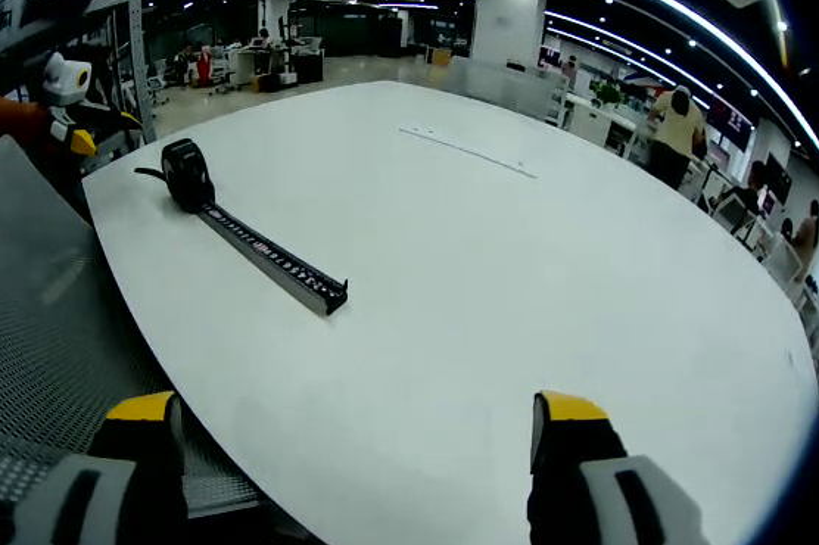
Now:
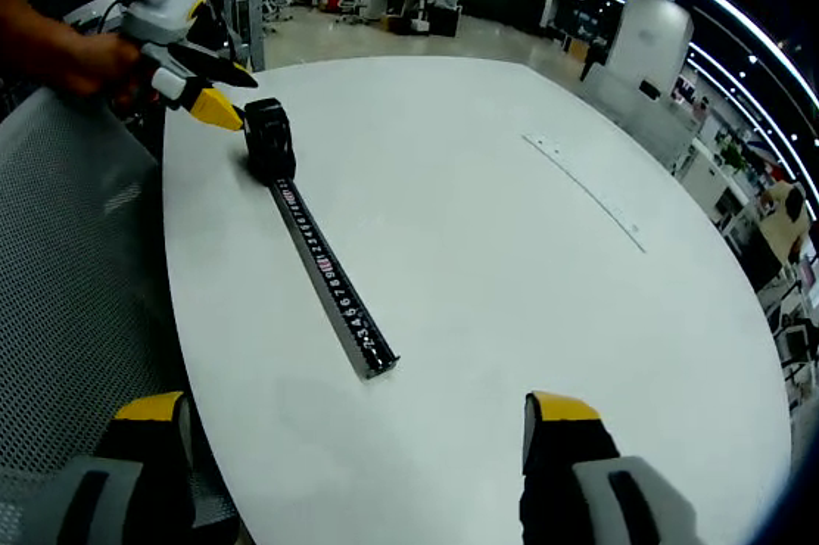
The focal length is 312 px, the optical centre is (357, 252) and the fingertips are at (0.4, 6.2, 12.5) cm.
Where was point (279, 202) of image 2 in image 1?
[208, 221]
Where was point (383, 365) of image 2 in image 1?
[337, 298]
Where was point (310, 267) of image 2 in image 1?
[249, 255]
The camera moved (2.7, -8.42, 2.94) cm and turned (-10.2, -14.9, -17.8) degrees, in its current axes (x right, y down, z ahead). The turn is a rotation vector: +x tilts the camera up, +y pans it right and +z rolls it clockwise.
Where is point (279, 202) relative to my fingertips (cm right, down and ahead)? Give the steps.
In image 1: (208, 221)
Lens distortion: too large to triangulate
Depth by eye: about 32.4 cm
Right of the camera: about -8.4 cm
Down from the camera: about -5.3 cm
From the fingertips = (right, down, depth) - fingertips = (-8.4, -5.3, 32.4) - (0.4, 6.2, 12.5) = (-8.8, -11.5, 19.9) cm
If I closed now, would that point be between the fingertips? no
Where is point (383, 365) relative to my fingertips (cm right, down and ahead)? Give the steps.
In image 1: (337, 298)
Lens distortion: small
With the camera's turn undone = (337, 298) rotated by (10.2, 14.9, 17.8) degrees = (413, 247)
Shift in y = 247 - 365 = -118 px
Pixels from centre = 247 - 252 = -5 px
Depth = (focal length * move down - pixels from centre * move ahead) / shift = (312 * (-8.42) - (-5) * 2.94) / (-118) = (-2627.04 - (-14.7)) / (-118) = -2612.34 / (-118) = 22.1 cm
Right of the camera: about 1.9 cm
Down from the camera: about 8.5 cm
From the fingertips = (right, down, depth) - fingertips = (1.9, 8.5, 22.1) - (0.4, 6.2, 12.5) = (1.5, 2.3, 9.6) cm
If I closed now, would that point be between the fingertips? no
